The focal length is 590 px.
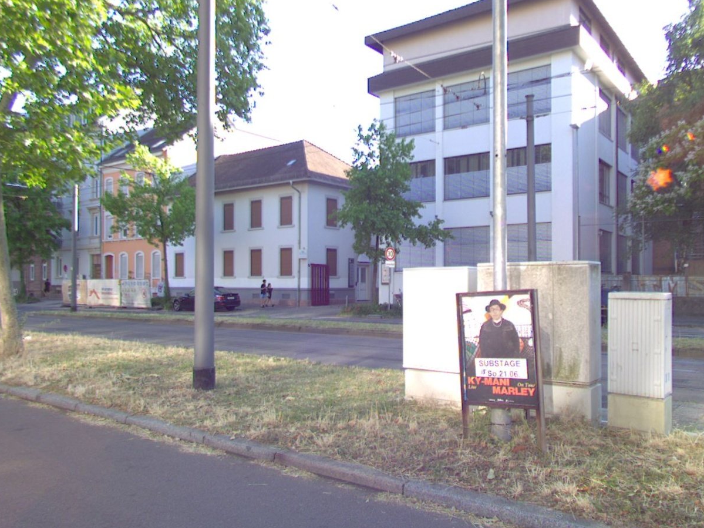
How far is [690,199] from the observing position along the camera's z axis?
24.2 meters

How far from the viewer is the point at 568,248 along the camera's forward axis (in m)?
27.0

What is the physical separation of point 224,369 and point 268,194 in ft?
102

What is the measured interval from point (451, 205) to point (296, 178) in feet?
36.3

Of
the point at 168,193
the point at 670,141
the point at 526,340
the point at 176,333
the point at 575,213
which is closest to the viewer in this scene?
the point at 526,340

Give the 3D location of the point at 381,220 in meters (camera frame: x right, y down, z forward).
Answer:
(1.38, -1.91, 26.61)

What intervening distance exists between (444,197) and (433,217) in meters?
1.21

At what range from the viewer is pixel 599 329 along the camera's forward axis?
5.18 m

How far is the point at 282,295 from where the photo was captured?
1507 inches

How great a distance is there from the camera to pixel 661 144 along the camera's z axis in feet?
76.5

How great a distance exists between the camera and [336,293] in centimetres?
3933

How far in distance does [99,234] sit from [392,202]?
112 ft

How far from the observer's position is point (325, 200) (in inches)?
1522

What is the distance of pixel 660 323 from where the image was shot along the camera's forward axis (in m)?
4.77

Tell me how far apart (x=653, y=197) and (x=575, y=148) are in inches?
203

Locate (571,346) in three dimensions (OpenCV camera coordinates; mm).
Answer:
(1976, 727, 5193)

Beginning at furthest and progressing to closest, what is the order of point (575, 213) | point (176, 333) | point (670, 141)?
point (575, 213), point (670, 141), point (176, 333)

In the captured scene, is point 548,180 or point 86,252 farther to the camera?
point 86,252

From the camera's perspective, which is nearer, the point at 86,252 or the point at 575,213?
the point at 575,213

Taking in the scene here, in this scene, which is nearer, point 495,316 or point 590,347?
point 495,316

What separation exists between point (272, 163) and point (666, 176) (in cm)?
2728

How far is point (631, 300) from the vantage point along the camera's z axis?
16.2 ft

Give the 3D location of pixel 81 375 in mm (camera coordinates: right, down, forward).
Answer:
(-3688, 1479, 8175)
